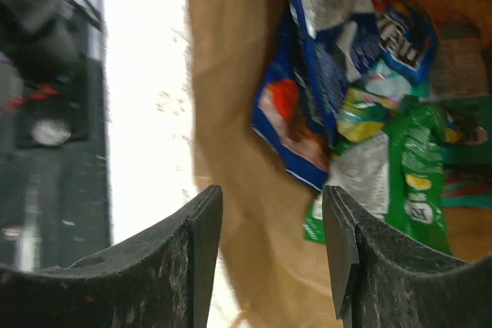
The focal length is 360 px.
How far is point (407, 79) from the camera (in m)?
0.33
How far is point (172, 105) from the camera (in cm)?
39.5
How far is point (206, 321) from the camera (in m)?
0.12
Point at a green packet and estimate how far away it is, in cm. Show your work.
Location: (392, 173)
Edge pixels: (329, 176), (443, 175)
Size in the image = √((443 − 329)² + (176 − 175)²) = 114 px
Real size ≈ 8.5 cm
Distance = focal length × real size / size in the image = 360 × 8.5 / 114 = 26.8 cm
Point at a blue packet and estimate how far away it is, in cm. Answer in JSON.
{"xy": [285, 114], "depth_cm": 27.5}
